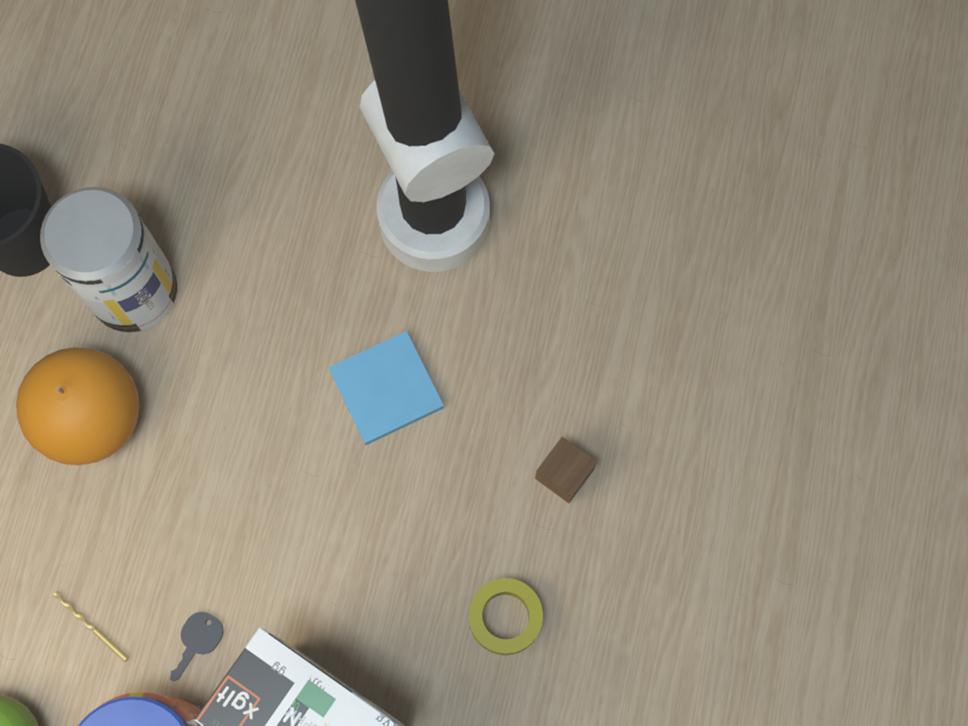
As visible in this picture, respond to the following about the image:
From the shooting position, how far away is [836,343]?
100.5 centimetres

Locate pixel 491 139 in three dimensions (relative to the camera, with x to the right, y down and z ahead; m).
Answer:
(0.006, -0.172, 1.050)

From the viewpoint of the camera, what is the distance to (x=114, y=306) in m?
0.944

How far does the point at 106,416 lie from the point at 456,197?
0.920 ft

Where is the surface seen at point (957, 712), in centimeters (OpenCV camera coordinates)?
(32.3, 23.8, 93.2)

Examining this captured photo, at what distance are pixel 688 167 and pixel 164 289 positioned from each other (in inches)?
15.82

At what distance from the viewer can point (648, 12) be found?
1.080 m

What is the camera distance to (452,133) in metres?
0.846

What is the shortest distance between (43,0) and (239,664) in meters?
0.582

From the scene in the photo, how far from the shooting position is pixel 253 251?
3.360ft

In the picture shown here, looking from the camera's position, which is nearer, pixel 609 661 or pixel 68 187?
pixel 609 661

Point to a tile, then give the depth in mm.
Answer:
(385, 388), 986 mm

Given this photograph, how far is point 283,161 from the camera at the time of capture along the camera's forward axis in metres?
1.044

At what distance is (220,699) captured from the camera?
0.788 meters

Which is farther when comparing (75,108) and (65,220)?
(75,108)

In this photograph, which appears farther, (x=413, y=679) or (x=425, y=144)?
(x=413, y=679)

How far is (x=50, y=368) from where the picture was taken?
92.4 centimetres

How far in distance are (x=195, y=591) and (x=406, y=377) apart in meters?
0.211
